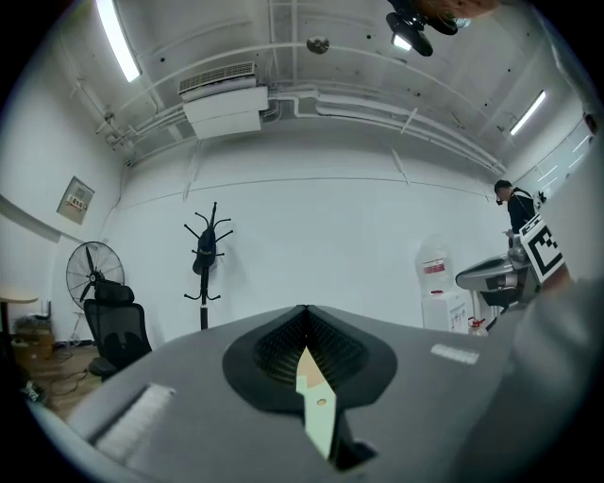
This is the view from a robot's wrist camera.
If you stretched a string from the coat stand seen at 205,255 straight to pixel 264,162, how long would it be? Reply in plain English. Around 3.8 feet, point to point.
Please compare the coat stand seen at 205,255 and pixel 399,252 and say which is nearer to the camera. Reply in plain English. The coat stand seen at 205,255 is in front.
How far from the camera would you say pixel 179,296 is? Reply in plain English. Looks like 3.0 feet.
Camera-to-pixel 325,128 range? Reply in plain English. It's roughly 5.6 feet from the lens.
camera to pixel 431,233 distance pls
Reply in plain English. 4.0 feet.
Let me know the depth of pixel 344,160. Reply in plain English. Maybe 4.9 feet.
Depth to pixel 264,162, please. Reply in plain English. Looks like 4.7 feet.
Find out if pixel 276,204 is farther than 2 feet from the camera Yes
